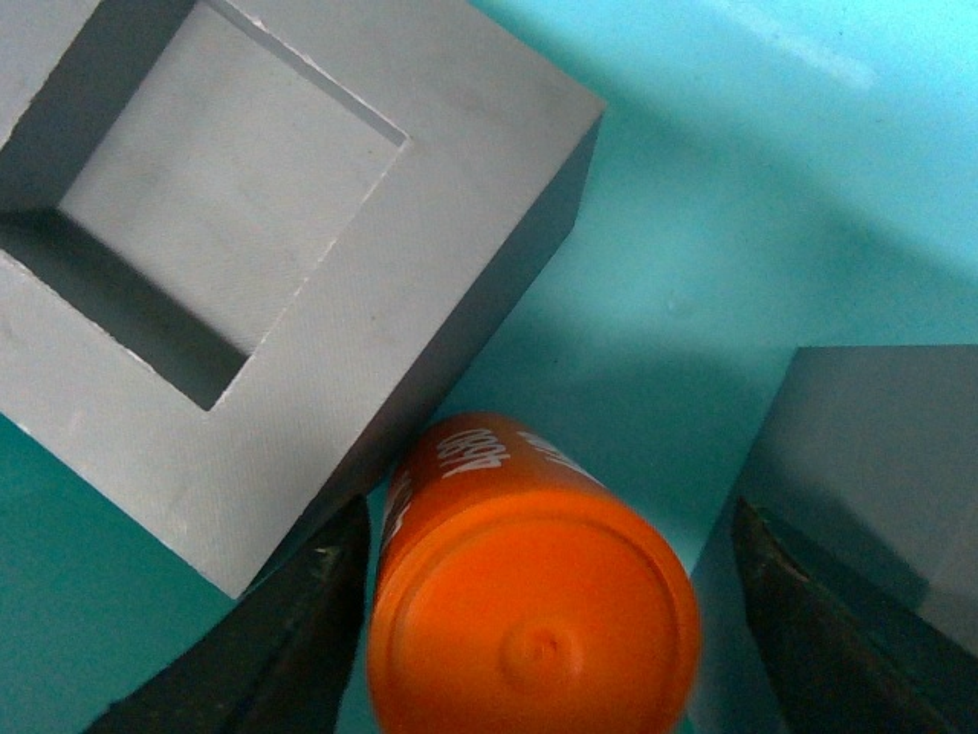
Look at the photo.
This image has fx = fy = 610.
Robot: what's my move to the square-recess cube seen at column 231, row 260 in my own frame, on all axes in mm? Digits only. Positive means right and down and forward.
[-50, -36, 19]
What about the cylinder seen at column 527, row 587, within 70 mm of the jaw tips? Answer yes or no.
Yes
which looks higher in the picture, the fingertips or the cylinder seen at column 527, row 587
The fingertips
